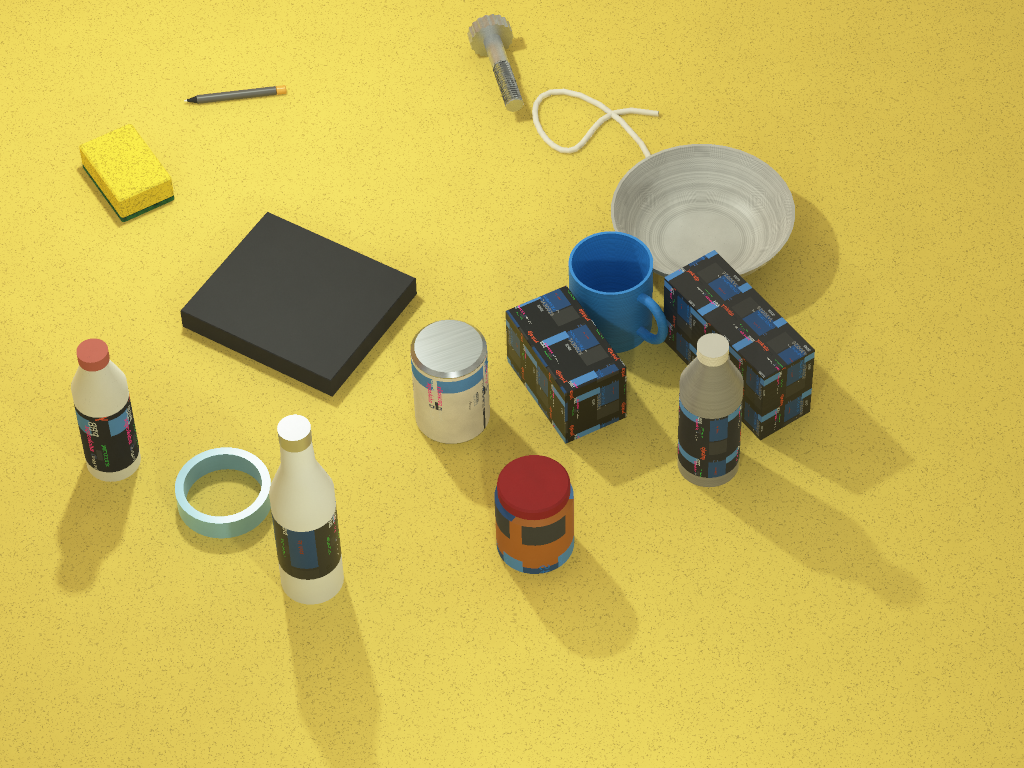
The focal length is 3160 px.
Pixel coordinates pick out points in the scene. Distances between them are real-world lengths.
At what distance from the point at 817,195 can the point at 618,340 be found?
0.300 m

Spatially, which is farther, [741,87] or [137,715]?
[741,87]

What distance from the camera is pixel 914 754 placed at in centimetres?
286.6

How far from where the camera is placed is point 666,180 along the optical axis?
3.290 m

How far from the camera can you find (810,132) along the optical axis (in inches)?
132.36

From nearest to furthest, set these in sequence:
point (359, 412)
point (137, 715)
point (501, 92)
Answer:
point (137, 715), point (359, 412), point (501, 92)

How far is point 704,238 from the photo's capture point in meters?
3.264

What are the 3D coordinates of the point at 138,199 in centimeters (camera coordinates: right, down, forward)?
(-38.9, -19.2, 328.9)

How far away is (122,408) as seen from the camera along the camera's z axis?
3.015m

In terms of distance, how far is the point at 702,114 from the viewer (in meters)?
3.382

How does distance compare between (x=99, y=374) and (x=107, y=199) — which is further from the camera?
(x=107, y=199)

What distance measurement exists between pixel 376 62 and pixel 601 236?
1.389ft

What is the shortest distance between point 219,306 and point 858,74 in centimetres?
75.2

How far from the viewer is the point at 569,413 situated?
3068 mm

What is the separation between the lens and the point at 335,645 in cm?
295.7

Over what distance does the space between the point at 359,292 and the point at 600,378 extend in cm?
29.4

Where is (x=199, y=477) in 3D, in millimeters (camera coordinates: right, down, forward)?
(-305, 91, 3085)
